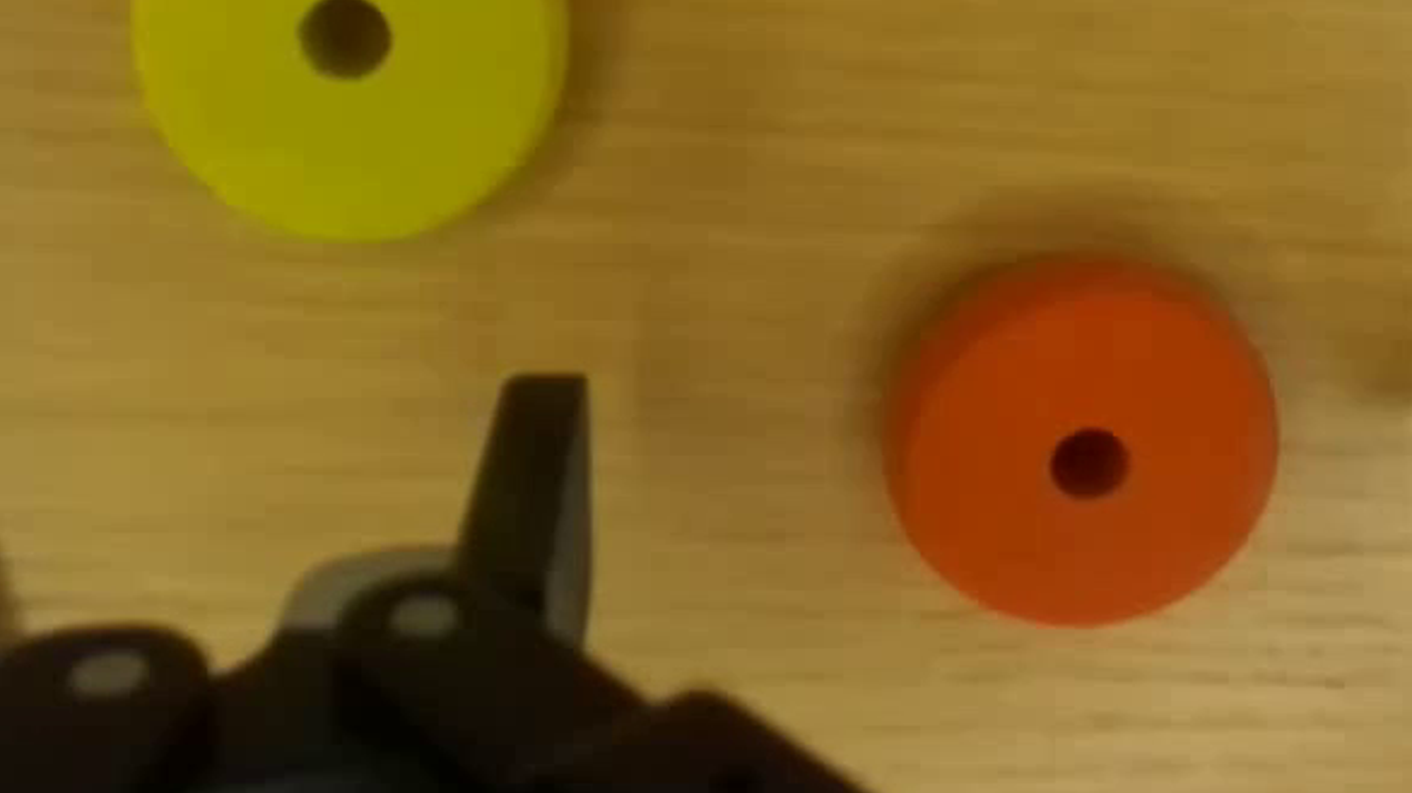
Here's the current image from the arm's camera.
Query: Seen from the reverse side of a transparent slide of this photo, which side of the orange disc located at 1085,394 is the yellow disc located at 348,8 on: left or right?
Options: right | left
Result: right
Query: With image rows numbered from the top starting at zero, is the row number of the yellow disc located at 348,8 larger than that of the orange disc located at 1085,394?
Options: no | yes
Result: no
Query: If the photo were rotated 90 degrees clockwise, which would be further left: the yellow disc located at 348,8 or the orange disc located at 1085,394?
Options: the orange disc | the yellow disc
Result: the orange disc
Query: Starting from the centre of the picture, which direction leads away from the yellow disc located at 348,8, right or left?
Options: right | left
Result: right
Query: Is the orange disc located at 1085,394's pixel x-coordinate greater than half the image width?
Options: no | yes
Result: yes
